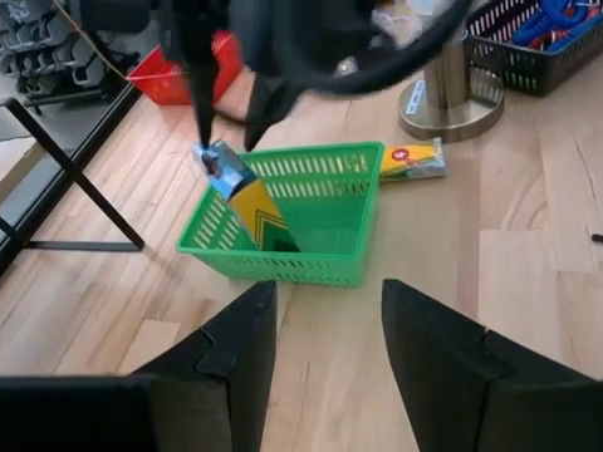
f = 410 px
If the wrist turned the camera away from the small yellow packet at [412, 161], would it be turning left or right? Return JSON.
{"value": "left"}
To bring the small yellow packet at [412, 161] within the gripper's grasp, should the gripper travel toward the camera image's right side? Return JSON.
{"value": "yes"}
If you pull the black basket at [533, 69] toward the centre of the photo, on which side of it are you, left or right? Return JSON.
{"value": "left"}
